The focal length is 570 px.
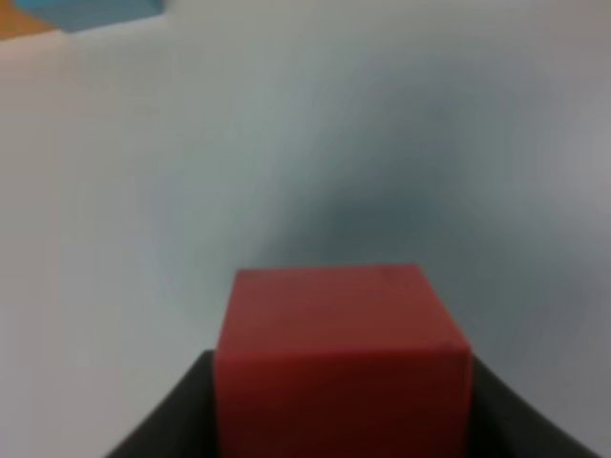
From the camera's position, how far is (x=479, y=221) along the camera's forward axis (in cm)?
22.2

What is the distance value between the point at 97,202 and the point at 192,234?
4.0cm

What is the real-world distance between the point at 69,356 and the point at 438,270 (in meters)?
0.15

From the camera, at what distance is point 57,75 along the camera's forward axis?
0.762 feet

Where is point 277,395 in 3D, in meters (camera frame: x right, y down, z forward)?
(-0.004, 0.028, 0.098)

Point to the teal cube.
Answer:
[104, 10]

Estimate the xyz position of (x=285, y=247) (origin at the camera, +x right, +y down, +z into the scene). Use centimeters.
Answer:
(-0.7, 0.6, 22.8)

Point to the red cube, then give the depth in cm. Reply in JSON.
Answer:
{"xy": [343, 363], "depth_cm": 9.8}

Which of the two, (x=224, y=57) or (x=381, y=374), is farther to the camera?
(x=224, y=57)

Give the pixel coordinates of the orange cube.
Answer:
[10,29]

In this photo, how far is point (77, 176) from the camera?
0.765 ft

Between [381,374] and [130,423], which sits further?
[130,423]

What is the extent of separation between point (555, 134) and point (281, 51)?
109 millimetres

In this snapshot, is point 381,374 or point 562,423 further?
point 562,423

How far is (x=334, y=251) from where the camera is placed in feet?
0.74

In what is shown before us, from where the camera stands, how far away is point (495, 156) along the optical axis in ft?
0.72

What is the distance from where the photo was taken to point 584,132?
21.8 cm

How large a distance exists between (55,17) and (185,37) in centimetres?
4.7

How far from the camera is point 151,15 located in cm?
22.7

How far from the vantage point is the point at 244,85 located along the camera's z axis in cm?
22.7
